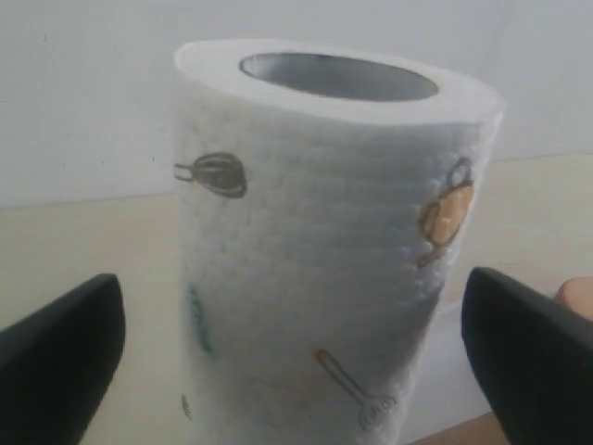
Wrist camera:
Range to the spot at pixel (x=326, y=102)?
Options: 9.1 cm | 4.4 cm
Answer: 9.1 cm
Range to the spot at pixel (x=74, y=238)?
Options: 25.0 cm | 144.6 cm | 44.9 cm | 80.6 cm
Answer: 44.9 cm
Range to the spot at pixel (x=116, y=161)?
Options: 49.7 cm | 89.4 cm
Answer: 49.7 cm
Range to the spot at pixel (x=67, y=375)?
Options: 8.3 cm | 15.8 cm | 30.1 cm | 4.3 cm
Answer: 8.3 cm
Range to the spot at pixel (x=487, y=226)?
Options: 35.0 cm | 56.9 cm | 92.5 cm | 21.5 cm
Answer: 56.9 cm
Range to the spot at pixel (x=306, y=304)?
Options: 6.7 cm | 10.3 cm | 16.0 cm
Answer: 10.3 cm
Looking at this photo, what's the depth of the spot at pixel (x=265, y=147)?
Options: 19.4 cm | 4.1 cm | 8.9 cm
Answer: 8.9 cm
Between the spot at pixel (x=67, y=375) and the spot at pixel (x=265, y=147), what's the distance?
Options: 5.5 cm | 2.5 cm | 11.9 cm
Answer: 5.5 cm
